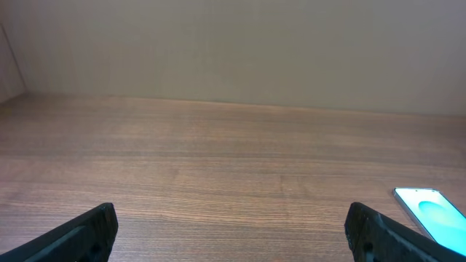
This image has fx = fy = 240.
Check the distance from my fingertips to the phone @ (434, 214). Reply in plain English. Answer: Right now, the phone @ (434, 214) is 36.2 cm from the gripper tips.
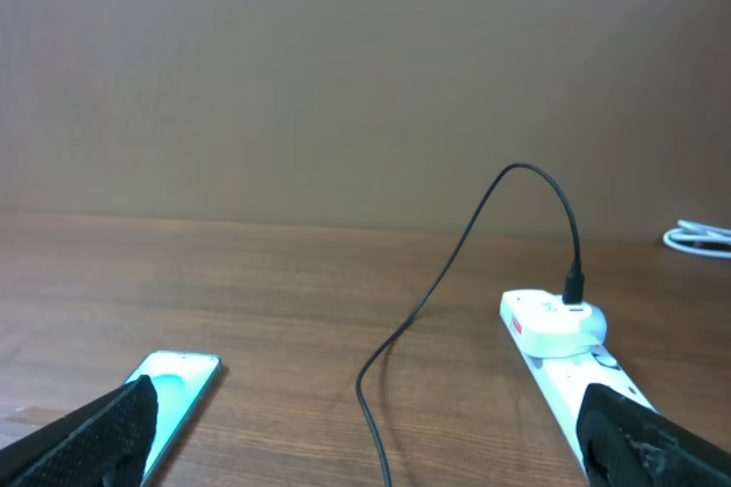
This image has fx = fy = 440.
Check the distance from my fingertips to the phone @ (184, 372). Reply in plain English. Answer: Right now, the phone @ (184, 372) is 31.4 cm from the gripper tips.
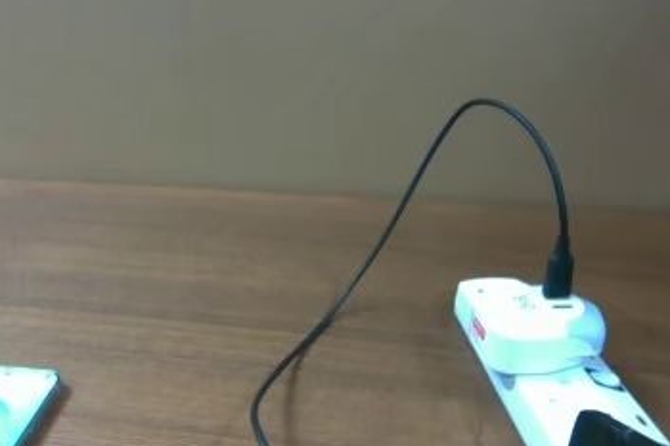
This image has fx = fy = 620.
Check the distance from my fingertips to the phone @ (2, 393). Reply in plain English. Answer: Right now, the phone @ (2, 393) is 31.7 cm from the gripper tips.
